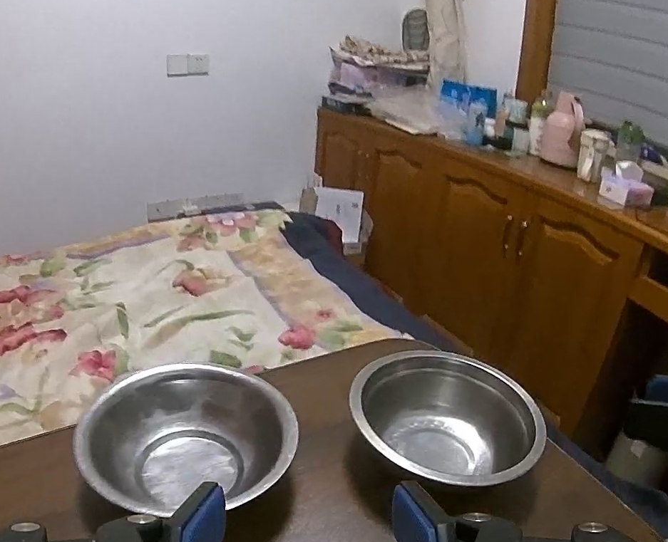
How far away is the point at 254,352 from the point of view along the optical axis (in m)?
0.92

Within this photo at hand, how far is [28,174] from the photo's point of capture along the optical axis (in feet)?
5.69

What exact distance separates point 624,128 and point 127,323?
144.9 cm

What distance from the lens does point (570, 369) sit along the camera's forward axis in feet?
4.38

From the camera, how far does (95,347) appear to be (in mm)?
888

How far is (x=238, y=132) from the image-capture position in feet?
7.02

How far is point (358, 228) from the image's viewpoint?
82.37 inches

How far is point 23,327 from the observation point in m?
0.92

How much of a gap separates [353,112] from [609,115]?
39.41 inches

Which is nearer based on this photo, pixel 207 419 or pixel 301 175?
pixel 207 419

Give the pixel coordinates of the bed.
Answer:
(22, 333)

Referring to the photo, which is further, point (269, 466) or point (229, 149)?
point (229, 149)

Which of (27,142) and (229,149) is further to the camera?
(229,149)

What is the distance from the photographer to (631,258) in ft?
3.75

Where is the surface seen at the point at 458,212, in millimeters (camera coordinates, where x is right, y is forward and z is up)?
(388, 1644, 192)

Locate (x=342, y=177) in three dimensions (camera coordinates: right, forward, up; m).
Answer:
(0.036, 2.193, 0.390)

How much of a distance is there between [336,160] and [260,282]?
3.820 feet

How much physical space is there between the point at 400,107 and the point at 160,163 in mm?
946
